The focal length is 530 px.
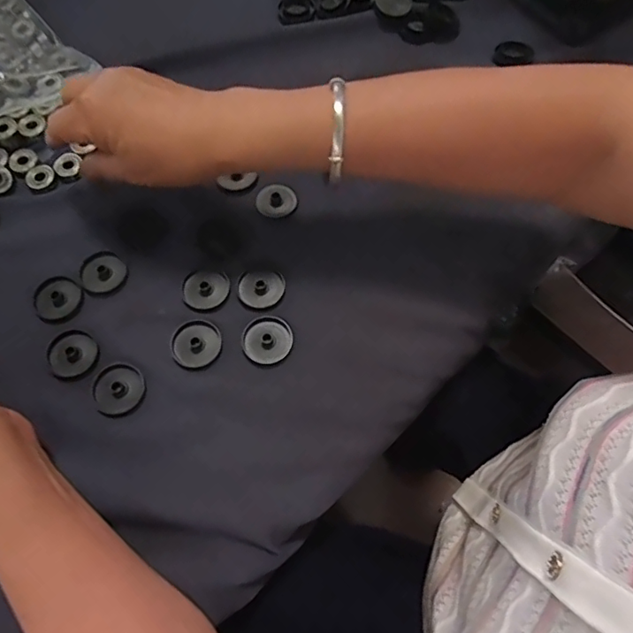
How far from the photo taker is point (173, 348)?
0.35 meters

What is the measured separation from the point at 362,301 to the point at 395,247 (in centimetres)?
4.7

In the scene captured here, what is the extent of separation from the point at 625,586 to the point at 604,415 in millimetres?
84

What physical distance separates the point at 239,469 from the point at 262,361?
7.1cm

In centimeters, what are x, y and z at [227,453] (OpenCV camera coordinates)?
(-5.5, 8.6, 32.7)

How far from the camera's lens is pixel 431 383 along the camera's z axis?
0.36 meters

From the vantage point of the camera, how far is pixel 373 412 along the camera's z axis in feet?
1.13

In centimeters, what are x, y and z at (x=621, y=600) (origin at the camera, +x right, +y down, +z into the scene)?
(11.0, 10.2, 18.9)

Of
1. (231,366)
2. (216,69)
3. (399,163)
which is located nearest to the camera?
(399,163)

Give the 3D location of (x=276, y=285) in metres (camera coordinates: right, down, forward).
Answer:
(-0.028, -0.022, 0.371)

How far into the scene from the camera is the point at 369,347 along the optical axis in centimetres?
36.3

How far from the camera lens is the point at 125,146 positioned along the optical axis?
12.11 inches

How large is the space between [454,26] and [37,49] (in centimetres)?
36.0

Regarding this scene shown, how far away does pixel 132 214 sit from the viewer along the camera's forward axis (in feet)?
1.29

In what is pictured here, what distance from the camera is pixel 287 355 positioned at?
0.35 metres

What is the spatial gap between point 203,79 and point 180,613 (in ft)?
1.32

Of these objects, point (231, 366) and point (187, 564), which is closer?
point (187, 564)

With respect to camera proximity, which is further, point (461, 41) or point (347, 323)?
point (461, 41)

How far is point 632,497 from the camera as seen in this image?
0.682ft

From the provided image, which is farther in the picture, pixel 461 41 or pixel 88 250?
pixel 461 41

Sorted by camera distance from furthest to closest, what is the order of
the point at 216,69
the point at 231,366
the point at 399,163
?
1. the point at 216,69
2. the point at 231,366
3. the point at 399,163

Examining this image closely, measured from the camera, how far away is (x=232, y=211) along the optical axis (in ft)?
1.30

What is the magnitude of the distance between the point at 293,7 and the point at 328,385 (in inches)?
13.81
